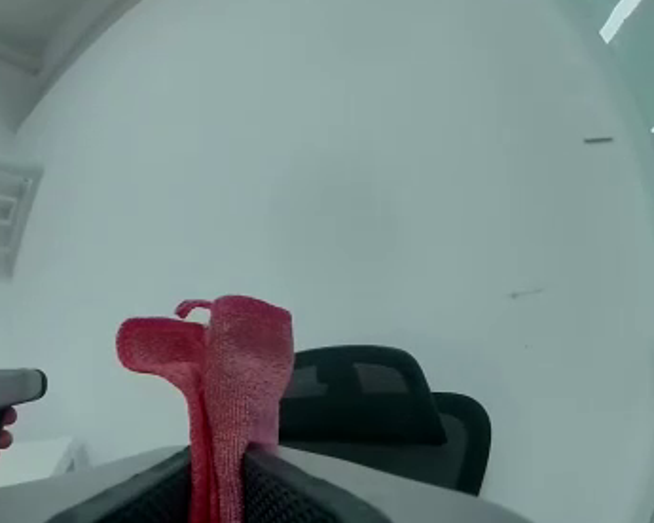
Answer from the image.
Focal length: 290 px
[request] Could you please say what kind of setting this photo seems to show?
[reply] An indoor room with pale walls.
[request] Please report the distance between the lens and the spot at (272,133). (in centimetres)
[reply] 68.9
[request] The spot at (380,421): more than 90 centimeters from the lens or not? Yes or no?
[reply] No.
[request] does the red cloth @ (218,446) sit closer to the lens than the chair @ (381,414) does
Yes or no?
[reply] Yes.
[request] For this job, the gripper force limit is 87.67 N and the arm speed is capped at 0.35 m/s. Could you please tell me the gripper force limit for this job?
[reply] 87.67 N
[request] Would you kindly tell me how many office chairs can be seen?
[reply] There is one office chair.
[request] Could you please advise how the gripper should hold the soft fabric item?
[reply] Pinch it firmly between the jaws.
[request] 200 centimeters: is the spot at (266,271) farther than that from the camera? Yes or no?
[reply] No.
